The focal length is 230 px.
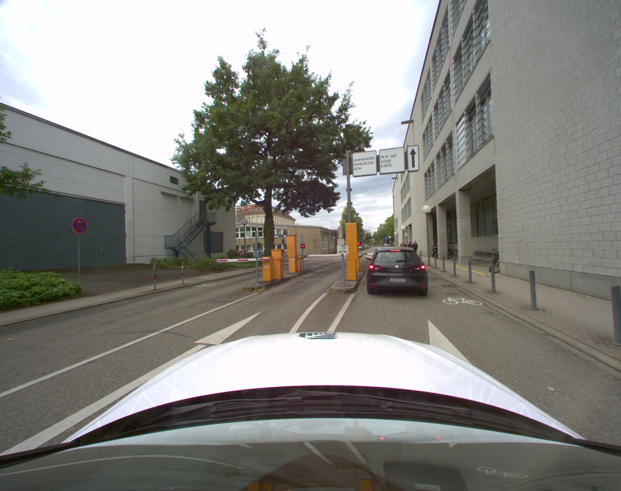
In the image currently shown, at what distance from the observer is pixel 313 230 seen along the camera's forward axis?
129ft

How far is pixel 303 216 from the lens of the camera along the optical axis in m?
27.6

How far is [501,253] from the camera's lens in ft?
32.4

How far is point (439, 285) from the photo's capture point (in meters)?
8.47

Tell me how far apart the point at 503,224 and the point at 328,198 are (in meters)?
13.9

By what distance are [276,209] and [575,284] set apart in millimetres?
23645

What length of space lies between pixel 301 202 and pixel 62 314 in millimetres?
21780

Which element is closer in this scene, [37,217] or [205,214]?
[37,217]

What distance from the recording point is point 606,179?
5.23m

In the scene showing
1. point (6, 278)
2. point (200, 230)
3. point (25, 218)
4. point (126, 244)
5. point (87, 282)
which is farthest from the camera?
point (200, 230)

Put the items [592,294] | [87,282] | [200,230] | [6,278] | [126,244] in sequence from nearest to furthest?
[592,294]
[6,278]
[87,282]
[126,244]
[200,230]

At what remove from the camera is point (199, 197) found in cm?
2318

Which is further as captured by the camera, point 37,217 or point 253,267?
point 253,267

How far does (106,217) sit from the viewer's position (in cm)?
1527

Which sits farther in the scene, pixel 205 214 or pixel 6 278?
pixel 205 214

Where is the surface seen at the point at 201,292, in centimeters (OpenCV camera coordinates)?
(-422, 177, 869)

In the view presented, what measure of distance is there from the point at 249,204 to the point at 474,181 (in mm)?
14852

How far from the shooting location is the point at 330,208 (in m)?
26.2

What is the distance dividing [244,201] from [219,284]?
8645mm

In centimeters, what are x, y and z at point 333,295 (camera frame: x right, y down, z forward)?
(56, 153, 699)

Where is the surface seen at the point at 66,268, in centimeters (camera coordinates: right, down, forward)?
(-1408, 139, 1317)

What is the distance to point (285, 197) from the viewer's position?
26.0m

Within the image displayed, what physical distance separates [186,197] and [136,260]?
283 inches
